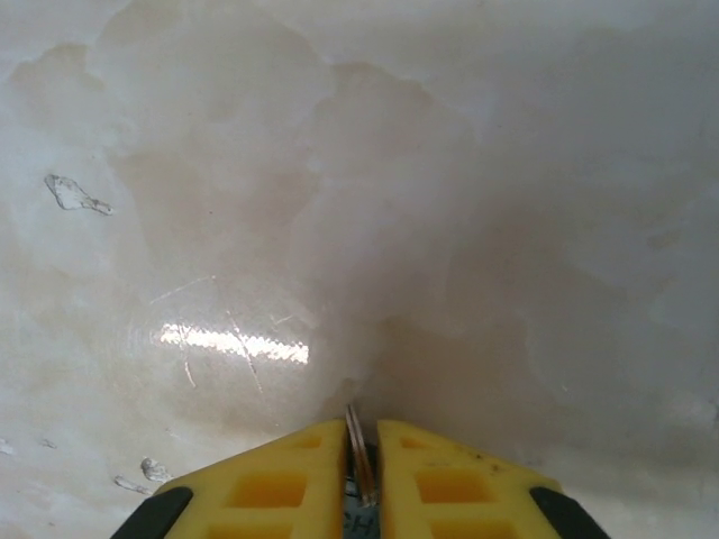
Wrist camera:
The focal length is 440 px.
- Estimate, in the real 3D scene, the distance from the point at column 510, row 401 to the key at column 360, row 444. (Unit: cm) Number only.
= 3.3
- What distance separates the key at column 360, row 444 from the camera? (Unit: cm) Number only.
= 9.5
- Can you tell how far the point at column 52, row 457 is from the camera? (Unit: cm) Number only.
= 12.0
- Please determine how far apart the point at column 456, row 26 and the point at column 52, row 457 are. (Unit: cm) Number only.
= 14.4
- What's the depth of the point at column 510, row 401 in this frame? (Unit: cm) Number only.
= 9.2
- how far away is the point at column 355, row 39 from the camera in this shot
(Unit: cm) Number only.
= 7.9
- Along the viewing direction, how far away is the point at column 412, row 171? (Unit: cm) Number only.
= 8.3
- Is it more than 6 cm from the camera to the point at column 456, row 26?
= yes
